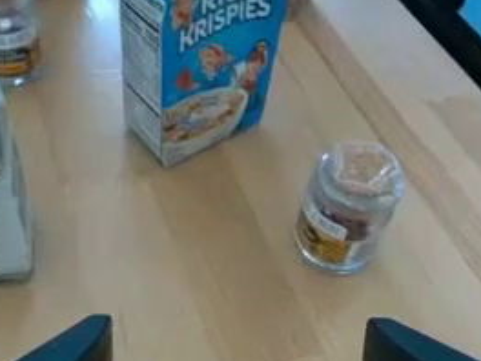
1. Check whether the width of the small spice jar at <356, 181> is under 9 centimetres.
Yes
2. Please tell me how long the small spice jar at <356, 181> is. No need to be exact. Use a full sentence.
Based on the photo, the length of the small spice jar at <356, 181> is estimated at 6 centimetres.
3. What's the camera's distance to the small spice jar at <356, 181>? No need to be exact. Use a full sentence.
The camera is separated from the small spice jar at <356, 181> by 25 centimetres.
